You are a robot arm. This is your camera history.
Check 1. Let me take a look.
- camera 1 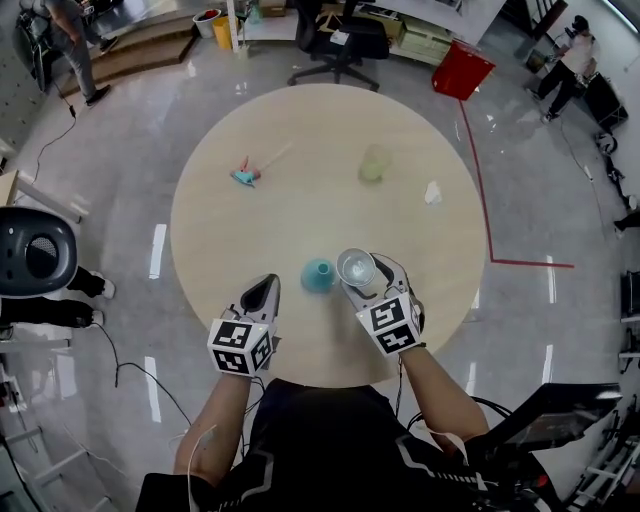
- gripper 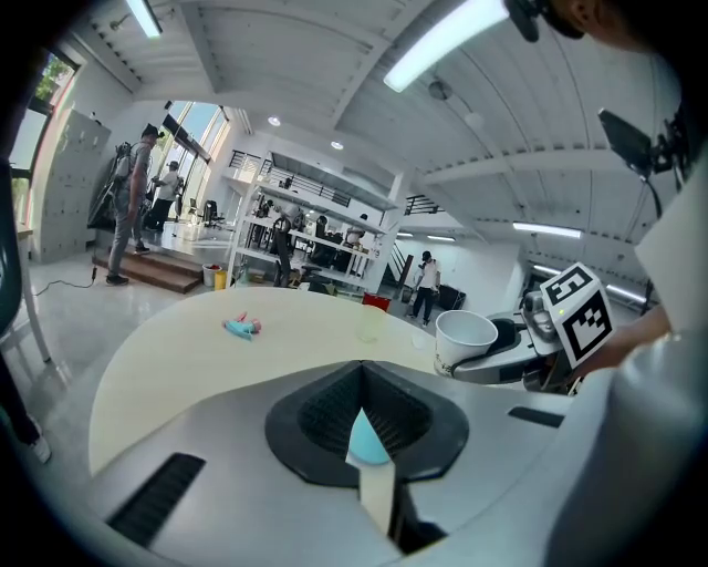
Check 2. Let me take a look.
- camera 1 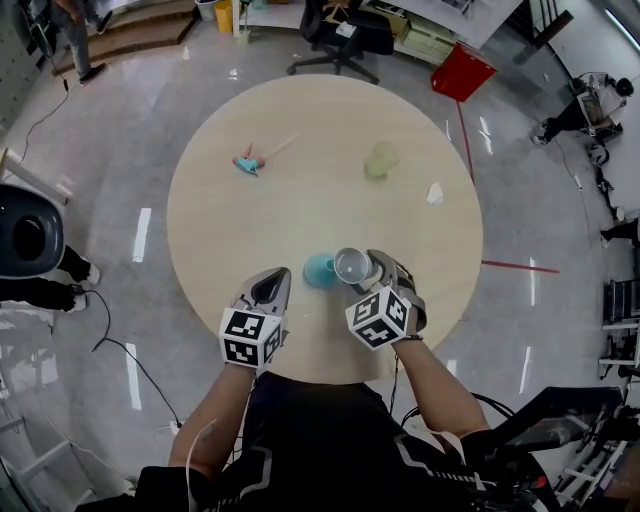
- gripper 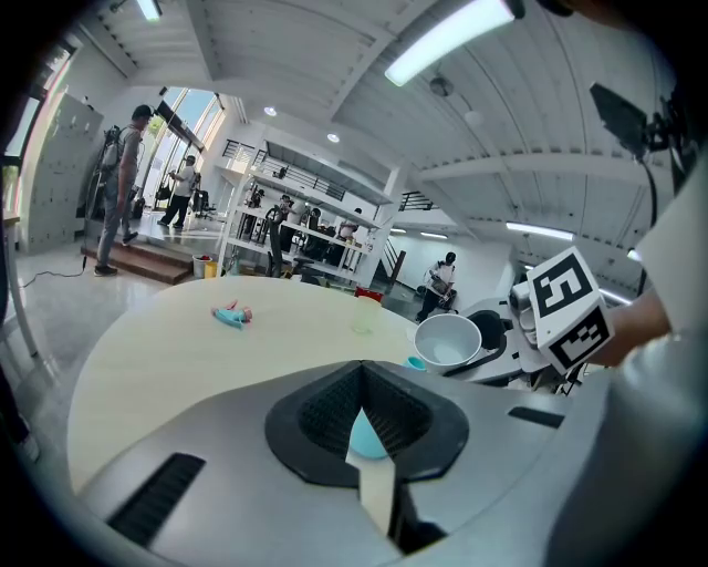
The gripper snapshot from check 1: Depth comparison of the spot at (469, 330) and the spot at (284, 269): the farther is the spot at (284, 269).
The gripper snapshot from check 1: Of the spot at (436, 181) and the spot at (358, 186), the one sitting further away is the spot at (436, 181).
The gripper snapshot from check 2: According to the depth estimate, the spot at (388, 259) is 20.5 ft from the camera.
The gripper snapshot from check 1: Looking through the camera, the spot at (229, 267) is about 5.4 ft away.
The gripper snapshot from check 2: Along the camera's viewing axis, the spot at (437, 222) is 15.1 ft out.
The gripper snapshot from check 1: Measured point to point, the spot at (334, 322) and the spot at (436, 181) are 10.3 ft apart.
